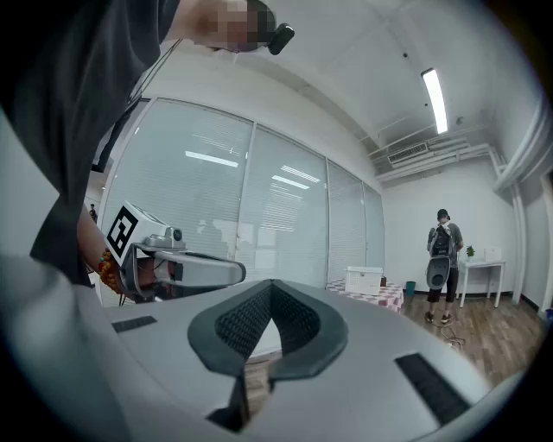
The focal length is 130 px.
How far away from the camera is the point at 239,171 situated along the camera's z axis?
1.091 meters

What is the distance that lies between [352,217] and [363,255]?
0.713m

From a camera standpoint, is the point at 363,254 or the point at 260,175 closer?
the point at 260,175

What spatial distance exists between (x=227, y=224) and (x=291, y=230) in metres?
0.615

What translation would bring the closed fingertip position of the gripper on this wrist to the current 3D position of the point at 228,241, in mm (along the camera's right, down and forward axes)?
(-349, 141, 876)

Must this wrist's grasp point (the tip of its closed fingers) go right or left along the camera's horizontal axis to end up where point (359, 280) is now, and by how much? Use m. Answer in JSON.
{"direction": "right", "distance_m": 0.780}

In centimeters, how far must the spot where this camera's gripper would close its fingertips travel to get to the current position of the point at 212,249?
95.4

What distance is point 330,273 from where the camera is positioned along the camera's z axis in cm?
147.4

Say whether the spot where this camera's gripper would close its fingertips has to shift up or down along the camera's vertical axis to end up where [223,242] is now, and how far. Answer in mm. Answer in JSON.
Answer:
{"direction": "down", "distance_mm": 145}

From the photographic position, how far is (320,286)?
137.8 cm

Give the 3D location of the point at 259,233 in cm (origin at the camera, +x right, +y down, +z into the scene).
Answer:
(-12.4, 14.6, 111.3)

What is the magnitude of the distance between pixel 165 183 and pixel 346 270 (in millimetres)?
1701

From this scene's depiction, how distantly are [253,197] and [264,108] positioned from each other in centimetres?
118.4

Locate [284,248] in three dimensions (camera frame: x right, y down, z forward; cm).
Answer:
(10.2, 30.0, 121.2)

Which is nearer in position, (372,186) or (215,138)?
(215,138)

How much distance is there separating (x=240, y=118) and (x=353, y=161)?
208.2 centimetres

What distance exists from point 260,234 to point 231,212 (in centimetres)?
31.0

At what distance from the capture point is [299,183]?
1.403 metres

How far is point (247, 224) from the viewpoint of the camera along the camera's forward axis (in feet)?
3.520

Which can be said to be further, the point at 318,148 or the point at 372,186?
the point at 372,186

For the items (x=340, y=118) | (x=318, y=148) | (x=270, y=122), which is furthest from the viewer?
(x=340, y=118)

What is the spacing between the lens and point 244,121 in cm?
116.9

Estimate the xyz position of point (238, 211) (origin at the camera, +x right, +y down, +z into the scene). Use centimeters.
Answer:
(-28.8, -4.6, 104.9)

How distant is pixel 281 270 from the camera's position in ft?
3.818

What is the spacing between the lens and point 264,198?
3.867 ft

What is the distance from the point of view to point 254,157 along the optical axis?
117.6 cm

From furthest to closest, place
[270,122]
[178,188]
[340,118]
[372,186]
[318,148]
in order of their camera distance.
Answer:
[372,186]
[340,118]
[318,148]
[270,122]
[178,188]
